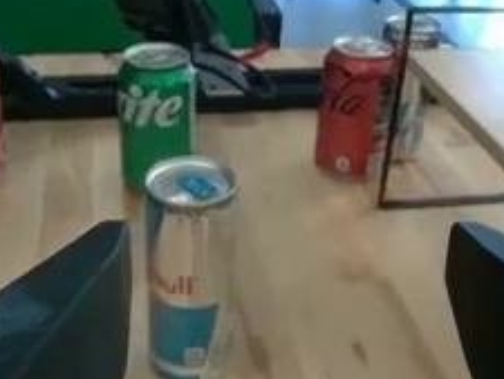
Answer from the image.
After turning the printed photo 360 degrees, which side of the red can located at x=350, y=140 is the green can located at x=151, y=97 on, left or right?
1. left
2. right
1
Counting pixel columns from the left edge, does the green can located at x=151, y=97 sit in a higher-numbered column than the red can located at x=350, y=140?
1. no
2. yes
1
